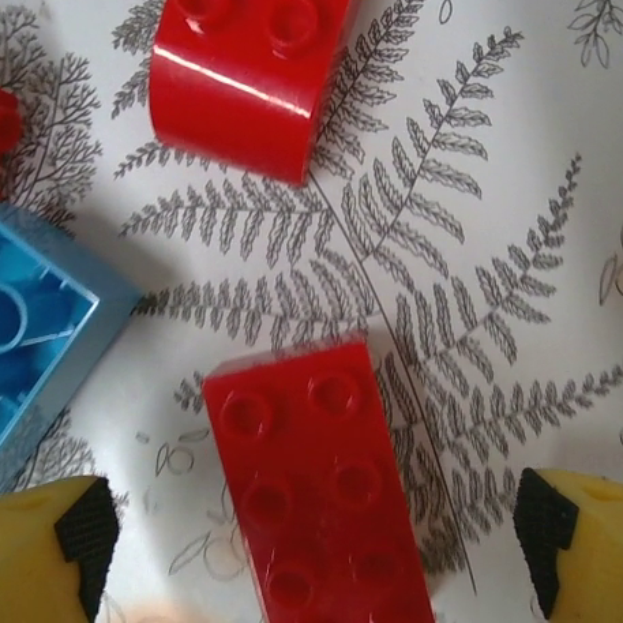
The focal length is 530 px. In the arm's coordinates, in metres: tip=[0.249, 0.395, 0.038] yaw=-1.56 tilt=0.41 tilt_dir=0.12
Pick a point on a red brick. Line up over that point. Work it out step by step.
Red brick: pixel (312, 487)
Spot straight below the gripper: (317, 485)
Offset right in the picture ≈ 0.000 m
Offset up in the picture ≈ 0.000 m
Picture right, in the arm's axes = (cos(yaw), sin(yaw)) = (cos(-1.56), sin(-1.56)) = (0.011, -1.000)
Picture up, in the arm's axes = (-sin(yaw), cos(yaw)) = (1.000, 0.011)
Move = offset right · picture right + offset up · picture up = 0.000 · (0.011, -1.000) + 0.000 · (1.000, 0.011) = (0.000, 0.000) m
Target = tip + move = (0.249, 0.395) + (0.000, 0.000) = (0.249, 0.395) m
Length of the move = √(0.000² + 0.000²) = 0.000 m
Already lined up (within 0.02 m)? 0.000 < 0.02, so yes
